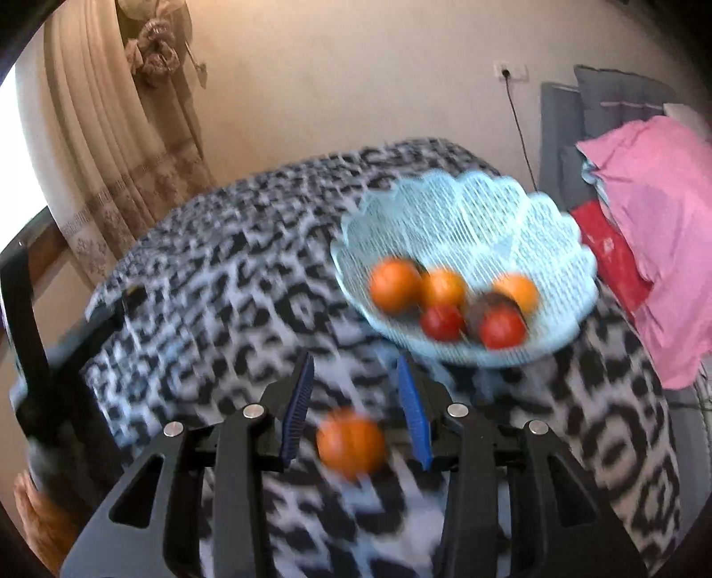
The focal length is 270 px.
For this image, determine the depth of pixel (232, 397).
That's 20 centimeters.
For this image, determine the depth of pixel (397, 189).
That's 27 centimeters.
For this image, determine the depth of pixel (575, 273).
That's 17 centimeters.
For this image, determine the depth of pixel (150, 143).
That's 74 centimeters.
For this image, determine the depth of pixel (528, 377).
That's 16 centimeters.
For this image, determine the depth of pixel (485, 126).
That's 99 centimeters.
